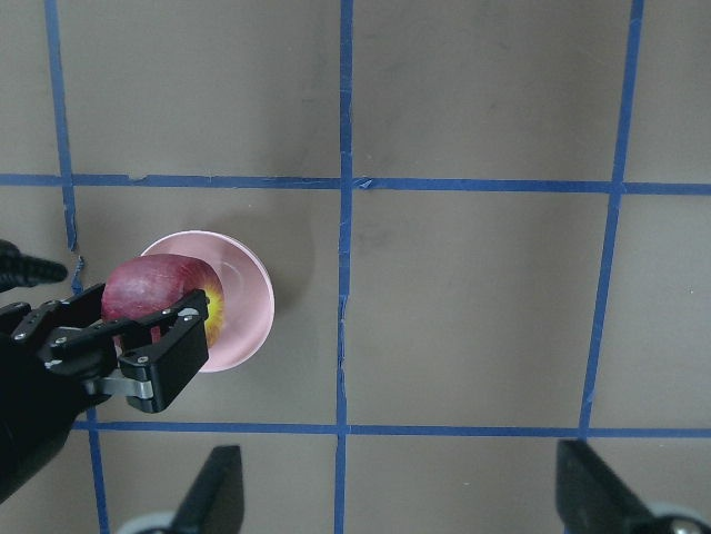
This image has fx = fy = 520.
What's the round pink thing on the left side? It's a shallow pink bowl or dish.
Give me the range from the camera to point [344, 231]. Close to 18.0 inches.
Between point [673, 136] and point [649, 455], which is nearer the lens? Closer: point [673, 136]
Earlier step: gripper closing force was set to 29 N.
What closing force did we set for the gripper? The gripper closing force was set to 29 N.
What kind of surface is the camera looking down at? A flat grey-brown surface with blue tape gridlines.
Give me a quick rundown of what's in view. A black robot gripper on the left is at a red and yellow apple, over or beside a pink bowl. The surface below is grey-brown and marked into a grid with blue tape. Blurry dark gripper parts show along the bottom edge, and the right side of the grid is otherwise empty.
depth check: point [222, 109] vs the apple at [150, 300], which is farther Looks like point [222, 109].
